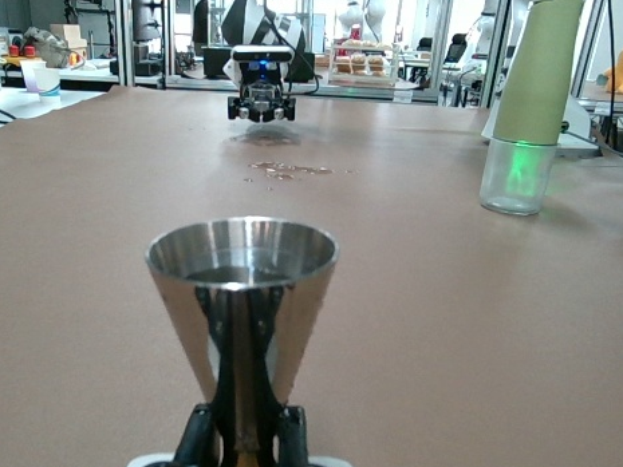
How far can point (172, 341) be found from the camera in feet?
1.043

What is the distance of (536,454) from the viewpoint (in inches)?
9.95

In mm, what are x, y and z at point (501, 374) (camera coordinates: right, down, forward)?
(114, 85, 314)

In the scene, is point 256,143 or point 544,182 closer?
point 544,182

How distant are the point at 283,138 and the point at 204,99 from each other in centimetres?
60.3

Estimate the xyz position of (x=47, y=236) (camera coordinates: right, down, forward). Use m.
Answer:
(-0.243, 0.002, 0.464)

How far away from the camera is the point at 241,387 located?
4.86 inches

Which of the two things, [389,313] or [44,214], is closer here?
[389,313]

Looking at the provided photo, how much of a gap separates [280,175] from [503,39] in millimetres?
1239

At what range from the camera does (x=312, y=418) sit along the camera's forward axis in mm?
263

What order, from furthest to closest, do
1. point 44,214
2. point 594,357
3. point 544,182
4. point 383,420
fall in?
point 544,182, point 44,214, point 594,357, point 383,420

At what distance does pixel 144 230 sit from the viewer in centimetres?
49.6

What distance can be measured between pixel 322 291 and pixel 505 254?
42.2 centimetres

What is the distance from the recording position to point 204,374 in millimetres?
125

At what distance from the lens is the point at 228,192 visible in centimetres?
63.5

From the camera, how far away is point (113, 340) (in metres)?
0.314

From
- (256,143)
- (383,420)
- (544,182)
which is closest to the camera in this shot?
(383,420)

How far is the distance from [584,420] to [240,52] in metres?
0.838

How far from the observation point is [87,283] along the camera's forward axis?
0.384 meters

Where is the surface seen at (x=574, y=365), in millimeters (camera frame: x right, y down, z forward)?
(164, 83, 329)

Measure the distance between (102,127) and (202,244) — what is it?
3.143ft

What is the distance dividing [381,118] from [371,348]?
3.617ft
